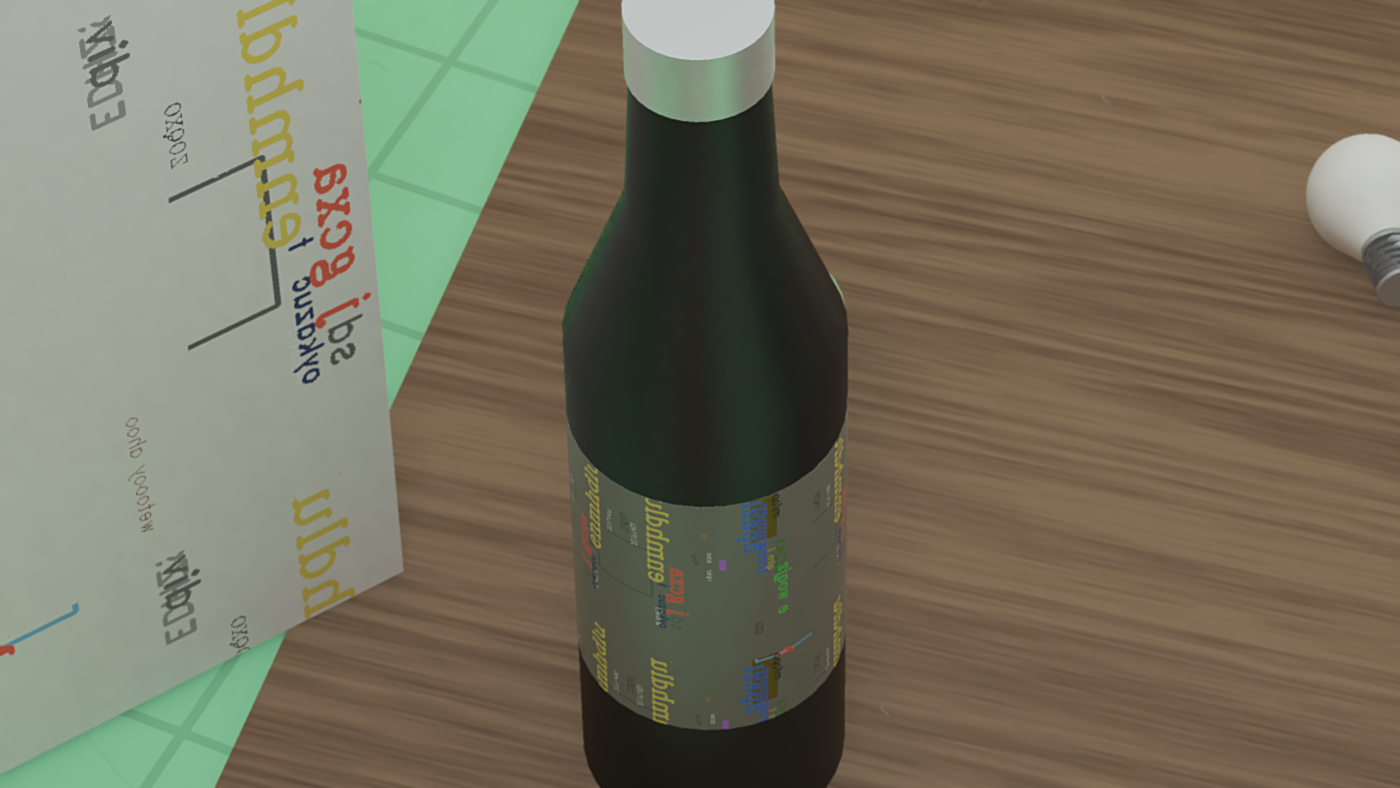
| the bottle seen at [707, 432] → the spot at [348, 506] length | 15.3 cm |
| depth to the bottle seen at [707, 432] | 107.3 cm |
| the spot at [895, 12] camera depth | 135.4 cm |
